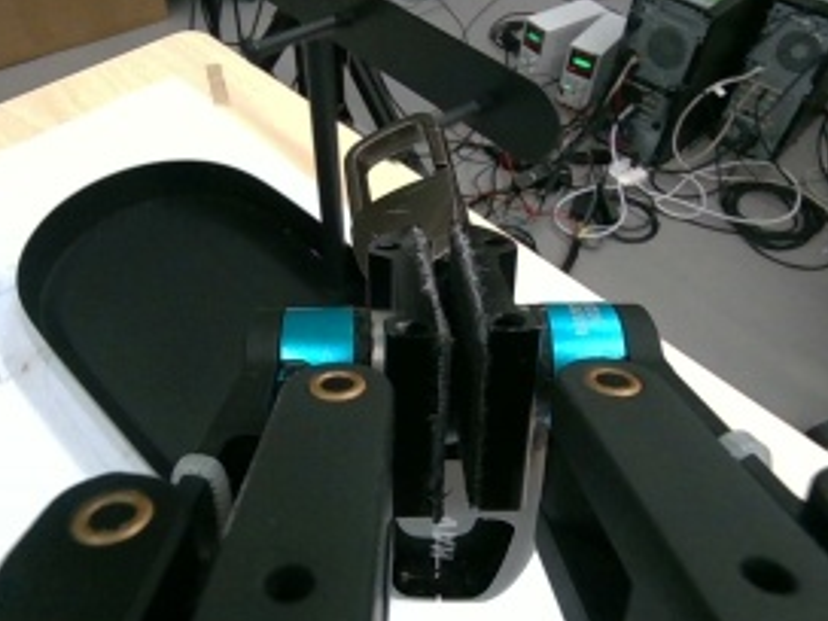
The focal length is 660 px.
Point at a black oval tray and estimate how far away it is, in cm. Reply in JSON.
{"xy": [132, 281], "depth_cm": 39.0}
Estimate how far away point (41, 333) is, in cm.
33.9
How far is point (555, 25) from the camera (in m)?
1.655
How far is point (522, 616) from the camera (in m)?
0.275
